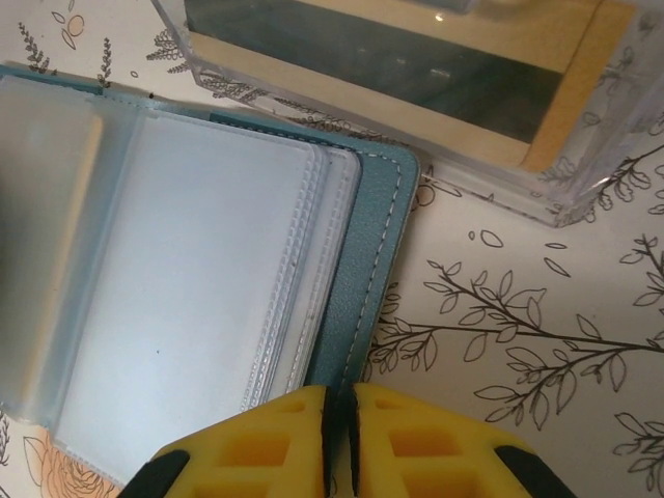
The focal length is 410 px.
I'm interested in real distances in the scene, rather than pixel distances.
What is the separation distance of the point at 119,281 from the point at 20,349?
41 millimetres

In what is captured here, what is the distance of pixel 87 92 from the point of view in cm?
13.0

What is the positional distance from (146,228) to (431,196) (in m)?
0.072

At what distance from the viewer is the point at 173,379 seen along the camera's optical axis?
0.099 m

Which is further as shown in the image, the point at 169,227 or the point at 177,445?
the point at 169,227

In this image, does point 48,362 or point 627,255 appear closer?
point 627,255

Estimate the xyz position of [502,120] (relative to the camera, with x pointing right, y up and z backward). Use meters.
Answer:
(0.031, 0.023, -0.073)

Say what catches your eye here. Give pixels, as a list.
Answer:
- clear box (415, 73)

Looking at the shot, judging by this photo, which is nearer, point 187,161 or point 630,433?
point 630,433

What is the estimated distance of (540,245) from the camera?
0.278ft

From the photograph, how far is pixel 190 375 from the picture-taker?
0.097 metres

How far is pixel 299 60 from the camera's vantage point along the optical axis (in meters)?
0.089

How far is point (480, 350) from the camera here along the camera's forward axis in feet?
0.286

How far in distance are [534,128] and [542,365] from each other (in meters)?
0.048

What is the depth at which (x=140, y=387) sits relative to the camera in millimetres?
102

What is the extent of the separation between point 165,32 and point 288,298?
9.2 centimetres

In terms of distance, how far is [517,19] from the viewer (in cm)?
6.3

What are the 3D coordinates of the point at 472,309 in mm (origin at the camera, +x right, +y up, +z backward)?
(30, -13, -88)
